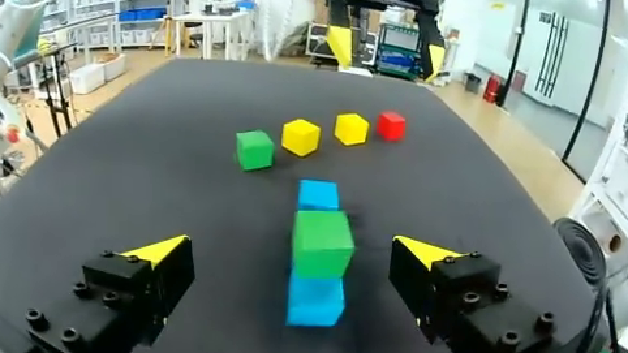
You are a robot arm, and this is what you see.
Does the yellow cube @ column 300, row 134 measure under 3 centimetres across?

No

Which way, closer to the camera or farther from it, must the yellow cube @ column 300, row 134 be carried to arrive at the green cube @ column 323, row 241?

Closer

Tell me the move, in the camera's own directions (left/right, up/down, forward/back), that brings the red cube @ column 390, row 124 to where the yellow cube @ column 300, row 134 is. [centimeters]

Left by 12.7 centimetres, down by 1.8 centimetres, back by 6.7 centimetres

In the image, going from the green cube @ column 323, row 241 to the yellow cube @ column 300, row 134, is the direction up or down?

Up

